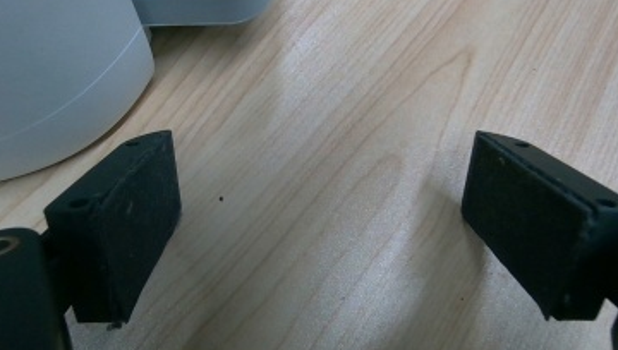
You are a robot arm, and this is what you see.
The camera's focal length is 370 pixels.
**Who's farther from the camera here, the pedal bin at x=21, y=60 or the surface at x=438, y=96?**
The surface at x=438, y=96

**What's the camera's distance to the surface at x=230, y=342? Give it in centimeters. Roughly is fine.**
9 cm

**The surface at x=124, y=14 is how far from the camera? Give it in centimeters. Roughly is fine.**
9 cm

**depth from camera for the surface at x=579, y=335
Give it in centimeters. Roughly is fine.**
9 cm

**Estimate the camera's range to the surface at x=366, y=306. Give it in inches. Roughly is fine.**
4 in

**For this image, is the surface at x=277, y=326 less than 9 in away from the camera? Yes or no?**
Yes

